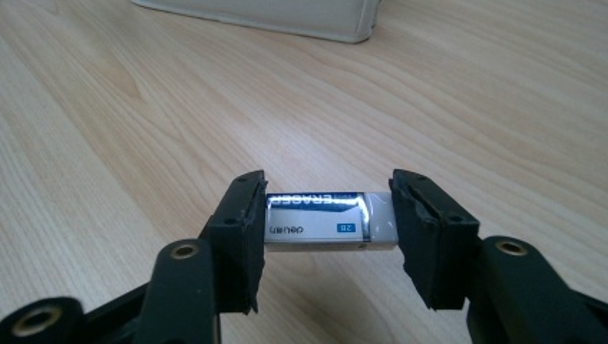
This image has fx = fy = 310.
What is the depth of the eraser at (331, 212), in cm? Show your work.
True span ≈ 1.6 cm
Edges: (331, 192), (331, 250)
Span in pixels = 250 − 192 = 58 px
Distance from the camera = focal length × true span ÷ span in pixels = 310 × 1.6 ÷ 58 = 8.6 cm
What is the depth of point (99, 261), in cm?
13.4
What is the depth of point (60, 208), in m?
0.149
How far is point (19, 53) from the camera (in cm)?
22.3
